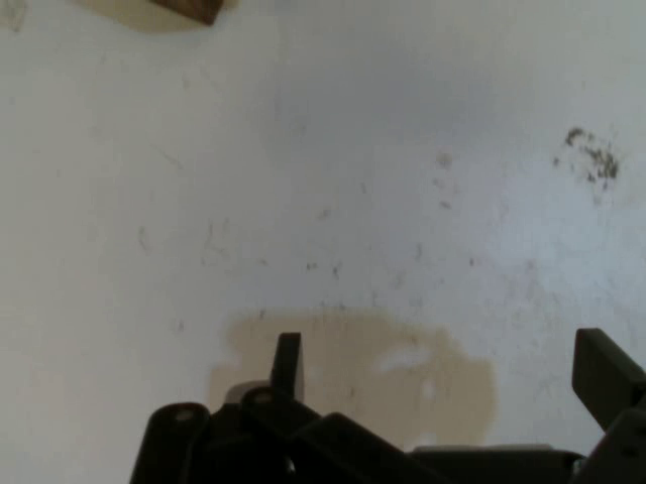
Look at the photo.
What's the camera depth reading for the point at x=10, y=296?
16 inches from the camera.
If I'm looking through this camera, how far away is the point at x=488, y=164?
I'd say 14 inches.
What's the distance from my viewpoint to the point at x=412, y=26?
About 15 inches.
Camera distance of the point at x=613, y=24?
Approximately 14 inches.
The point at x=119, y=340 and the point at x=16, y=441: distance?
4 inches or so.
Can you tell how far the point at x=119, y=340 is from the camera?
It's about 16 inches away.
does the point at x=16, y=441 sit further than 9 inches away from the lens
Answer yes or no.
Yes
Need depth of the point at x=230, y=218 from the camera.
About 15 inches.
